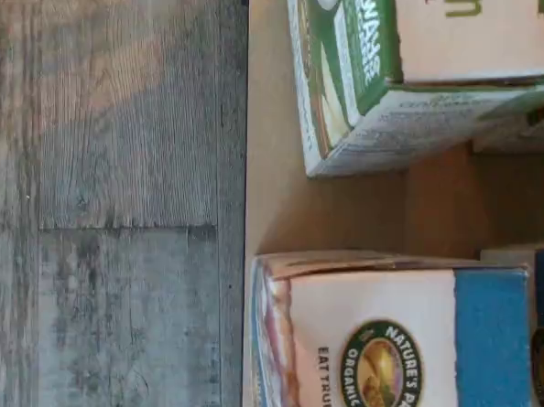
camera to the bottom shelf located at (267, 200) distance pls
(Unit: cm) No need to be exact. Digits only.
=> 34
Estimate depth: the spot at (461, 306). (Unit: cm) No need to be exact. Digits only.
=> 14
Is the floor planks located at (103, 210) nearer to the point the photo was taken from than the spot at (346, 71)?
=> no
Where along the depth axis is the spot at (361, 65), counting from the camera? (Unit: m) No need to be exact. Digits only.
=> 0.16
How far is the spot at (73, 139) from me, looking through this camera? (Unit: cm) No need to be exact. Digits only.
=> 42
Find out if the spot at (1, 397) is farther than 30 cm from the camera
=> yes
